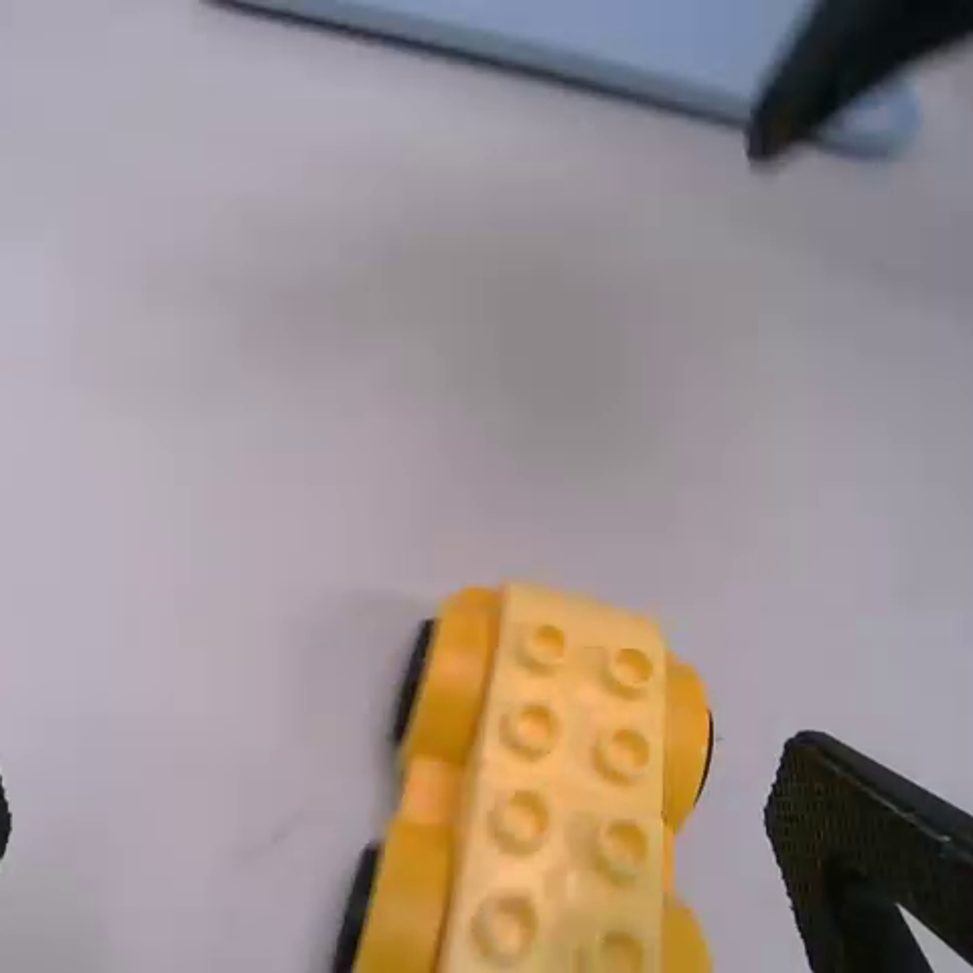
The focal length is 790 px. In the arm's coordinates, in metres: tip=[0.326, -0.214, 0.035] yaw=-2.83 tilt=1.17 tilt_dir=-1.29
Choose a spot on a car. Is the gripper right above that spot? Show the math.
Car: at (570, 793)
Going straight down, the gripper lands at: (369, 878)
Gap right in the picture ≈ 0.033 m
Gap up in the picture ≈ 0.012 m
Picture right, in the arm's axes = (cos(yaw), sin(yaw)) = (cos(-2.83), sin(-2.83)) = (-0.952, -0.307)
Picture up, in the arm's axes = (-sin(yaw), cos(yaw)) = (0.307, -0.952)
Move = gap right · picture right + gap up · picture up = 0.033 · (-0.952, -0.307) + 0.012 · (0.307, -0.952) = (-0.028, -0.022) m
New position = tip + move = (0.326, -0.214) + (-0.028, -0.022) = (0.298, -0.236) m
Distance to move = √((-0.028)² + (-0.022)²) = 0.036 m
Lined up (within 0.02 m)? 0.036 ≥ 0.02, so no
